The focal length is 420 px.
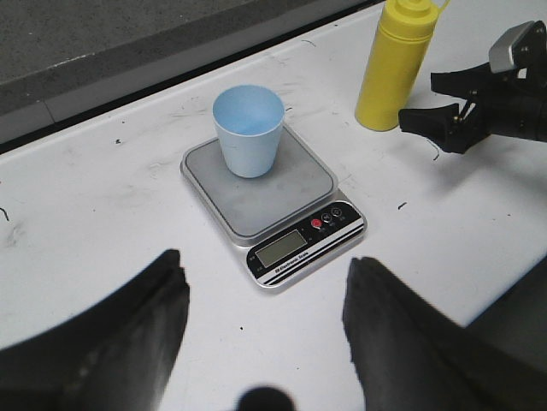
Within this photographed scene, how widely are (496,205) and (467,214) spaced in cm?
4.1

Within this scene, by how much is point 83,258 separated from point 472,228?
43.8 cm

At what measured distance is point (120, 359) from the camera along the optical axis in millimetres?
76

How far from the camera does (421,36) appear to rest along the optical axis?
46.2 cm

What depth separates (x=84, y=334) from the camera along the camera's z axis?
2.90 inches

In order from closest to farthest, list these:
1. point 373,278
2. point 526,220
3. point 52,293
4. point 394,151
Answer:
point 373,278, point 52,293, point 526,220, point 394,151

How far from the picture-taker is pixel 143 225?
1.571ft

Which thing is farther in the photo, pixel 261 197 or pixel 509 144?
pixel 509 144

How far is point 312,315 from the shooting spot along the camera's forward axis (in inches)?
16.61

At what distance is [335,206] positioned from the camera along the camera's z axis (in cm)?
47.6

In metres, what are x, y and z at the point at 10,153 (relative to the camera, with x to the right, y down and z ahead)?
(-0.334, -0.041, 0.537)

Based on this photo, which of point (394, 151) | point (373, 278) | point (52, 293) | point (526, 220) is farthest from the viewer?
point (394, 151)

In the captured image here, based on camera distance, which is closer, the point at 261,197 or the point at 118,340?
the point at 118,340

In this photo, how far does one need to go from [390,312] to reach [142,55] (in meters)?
0.54

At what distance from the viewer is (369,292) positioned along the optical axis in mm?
102

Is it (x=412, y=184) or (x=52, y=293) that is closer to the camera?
(x=52, y=293)

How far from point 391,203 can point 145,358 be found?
0.45 metres

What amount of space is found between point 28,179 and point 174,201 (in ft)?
0.60

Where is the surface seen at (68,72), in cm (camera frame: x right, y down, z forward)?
(-24.8, -13.7, 51.0)

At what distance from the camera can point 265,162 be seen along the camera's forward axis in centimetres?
45.6

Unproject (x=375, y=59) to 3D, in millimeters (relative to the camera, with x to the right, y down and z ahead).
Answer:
(122, -152, 505)

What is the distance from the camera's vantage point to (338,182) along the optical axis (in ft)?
1.57

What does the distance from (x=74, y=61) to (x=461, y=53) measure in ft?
1.91
